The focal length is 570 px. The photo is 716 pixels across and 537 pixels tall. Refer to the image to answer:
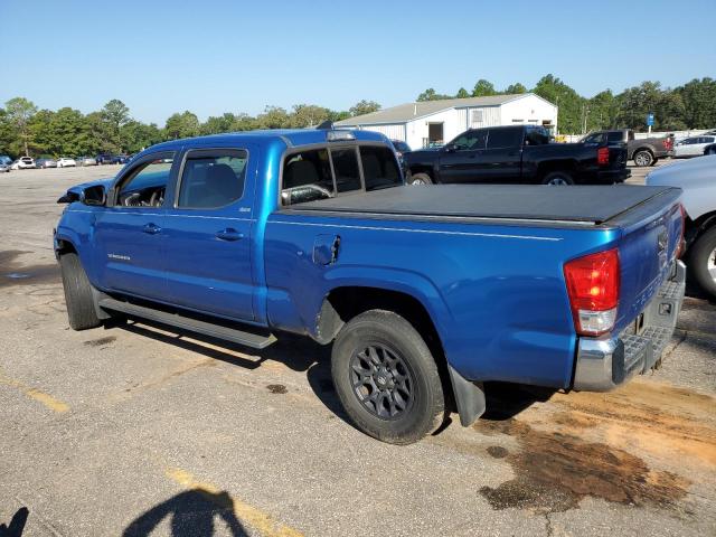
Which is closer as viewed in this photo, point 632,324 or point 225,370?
point 632,324

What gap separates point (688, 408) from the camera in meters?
3.72

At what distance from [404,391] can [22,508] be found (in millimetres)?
2170

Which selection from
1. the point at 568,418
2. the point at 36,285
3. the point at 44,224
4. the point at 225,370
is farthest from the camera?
the point at 44,224

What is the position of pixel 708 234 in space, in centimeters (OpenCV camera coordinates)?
(347, -34, 561)

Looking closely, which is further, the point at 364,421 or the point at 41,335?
the point at 41,335

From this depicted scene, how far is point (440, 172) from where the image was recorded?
1436 cm

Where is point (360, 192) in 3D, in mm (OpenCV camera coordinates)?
(24, -640, 4801)

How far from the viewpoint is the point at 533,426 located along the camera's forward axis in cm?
362

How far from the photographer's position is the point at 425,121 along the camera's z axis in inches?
1875

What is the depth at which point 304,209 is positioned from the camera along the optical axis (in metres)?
3.74

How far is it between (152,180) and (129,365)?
201 centimetres

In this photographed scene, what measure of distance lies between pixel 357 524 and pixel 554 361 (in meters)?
1.24

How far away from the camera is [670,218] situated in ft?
11.4

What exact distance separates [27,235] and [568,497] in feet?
46.0

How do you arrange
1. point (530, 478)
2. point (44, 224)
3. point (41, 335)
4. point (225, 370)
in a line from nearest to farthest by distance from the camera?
point (530, 478)
point (225, 370)
point (41, 335)
point (44, 224)

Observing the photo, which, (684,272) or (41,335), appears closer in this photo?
(684,272)

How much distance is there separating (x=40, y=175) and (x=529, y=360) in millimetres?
55060

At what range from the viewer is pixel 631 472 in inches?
121

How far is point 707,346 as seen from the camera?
4734mm

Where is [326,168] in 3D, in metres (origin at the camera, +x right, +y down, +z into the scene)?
(-0.25, -0.79, 4.50)

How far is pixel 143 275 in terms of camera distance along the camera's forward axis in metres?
4.91

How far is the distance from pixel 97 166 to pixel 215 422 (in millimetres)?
74978
